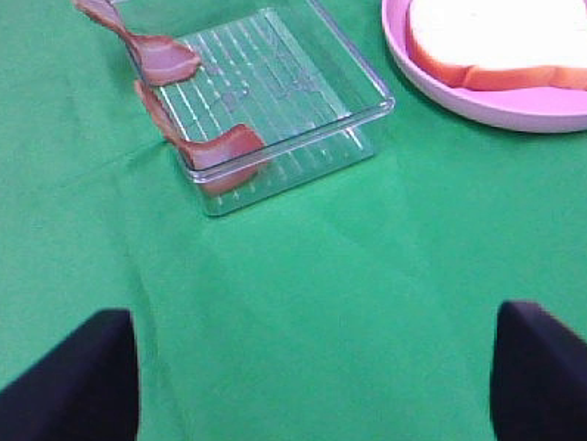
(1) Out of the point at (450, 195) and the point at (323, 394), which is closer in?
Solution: The point at (323, 394).
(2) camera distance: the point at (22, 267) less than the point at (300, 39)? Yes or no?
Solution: Yes.
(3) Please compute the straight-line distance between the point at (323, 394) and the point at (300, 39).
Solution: Approx. 270 millimetres.
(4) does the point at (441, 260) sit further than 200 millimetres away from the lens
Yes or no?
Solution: Yes.
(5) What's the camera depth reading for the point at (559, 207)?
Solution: Approx. 440 millimetres.
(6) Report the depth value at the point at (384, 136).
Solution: Approx. 480 millimetres.
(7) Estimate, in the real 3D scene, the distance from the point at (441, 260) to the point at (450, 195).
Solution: Approx. 49 millimetres.
